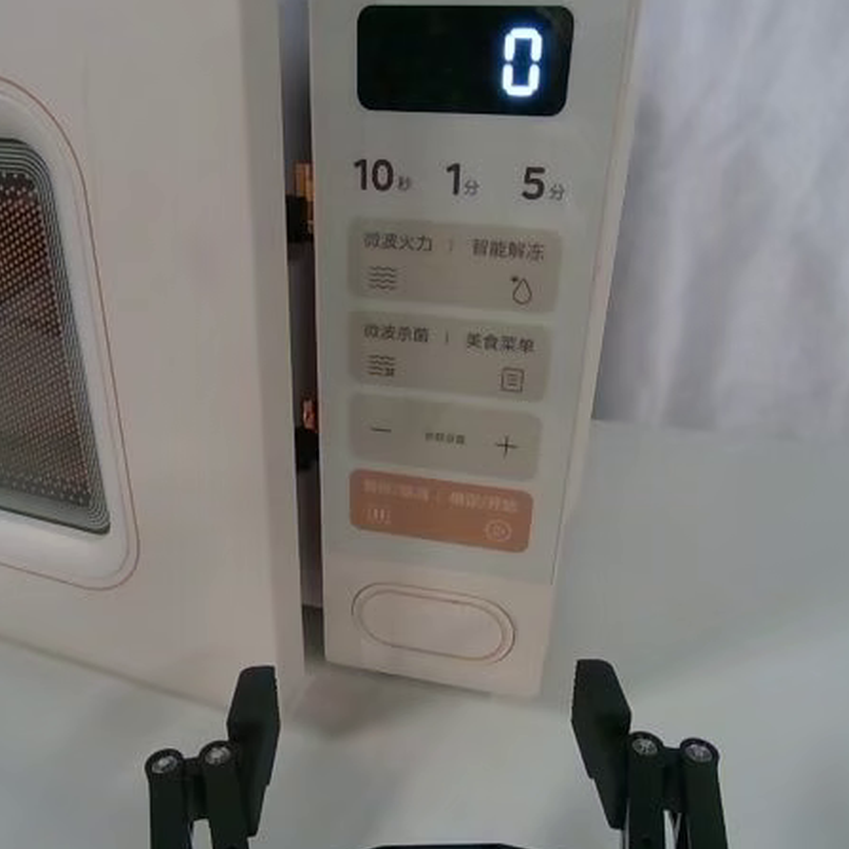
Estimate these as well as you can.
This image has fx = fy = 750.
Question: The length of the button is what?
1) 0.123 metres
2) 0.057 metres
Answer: 2

